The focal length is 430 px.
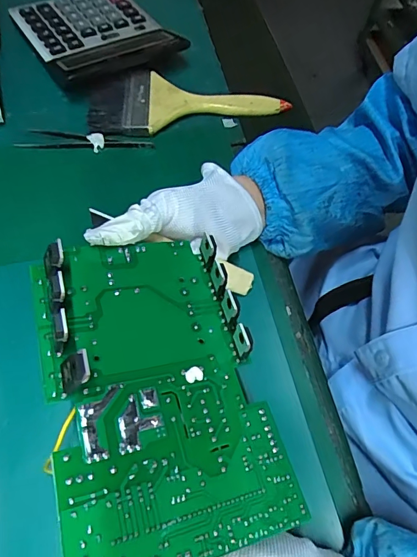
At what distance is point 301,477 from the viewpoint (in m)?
0.296

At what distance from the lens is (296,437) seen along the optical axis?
1.002 feet

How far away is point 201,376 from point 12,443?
0.146 meters

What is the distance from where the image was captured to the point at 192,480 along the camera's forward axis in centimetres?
21.0

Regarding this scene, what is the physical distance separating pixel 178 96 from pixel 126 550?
0.409 meters

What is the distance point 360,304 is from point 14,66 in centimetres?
45.2

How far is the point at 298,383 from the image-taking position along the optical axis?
0.320 m

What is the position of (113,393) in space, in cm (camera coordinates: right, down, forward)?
(-4.9, 5.9, 22.3)

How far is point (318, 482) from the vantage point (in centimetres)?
29.1

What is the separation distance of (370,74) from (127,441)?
6.289 feet

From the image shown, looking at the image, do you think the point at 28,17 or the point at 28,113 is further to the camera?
the point at 28,17

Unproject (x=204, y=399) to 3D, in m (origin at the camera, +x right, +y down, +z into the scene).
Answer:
(-0.002, 0.066, 0.236)

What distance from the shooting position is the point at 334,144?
14.40 inches

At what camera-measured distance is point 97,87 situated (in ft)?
1.438

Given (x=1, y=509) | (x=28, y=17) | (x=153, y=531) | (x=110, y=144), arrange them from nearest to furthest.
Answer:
1. (x=153, y=531)
2. (x=1, y=509)
3. (x=110, y=144)
4. (x=28, y=17)

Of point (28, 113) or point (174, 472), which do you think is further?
point (28, 113)

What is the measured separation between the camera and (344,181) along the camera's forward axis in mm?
358

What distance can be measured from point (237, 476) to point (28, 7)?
1.840ft

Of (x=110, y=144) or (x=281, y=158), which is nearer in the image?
(x=281, y=158)

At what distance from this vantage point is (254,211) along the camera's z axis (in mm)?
348

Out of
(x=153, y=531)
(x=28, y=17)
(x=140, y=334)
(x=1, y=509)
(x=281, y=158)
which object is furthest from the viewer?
(x=28, y=17)

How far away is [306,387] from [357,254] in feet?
0.575

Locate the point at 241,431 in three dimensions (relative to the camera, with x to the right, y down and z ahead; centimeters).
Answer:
(1.8, 8.2, 23.2)
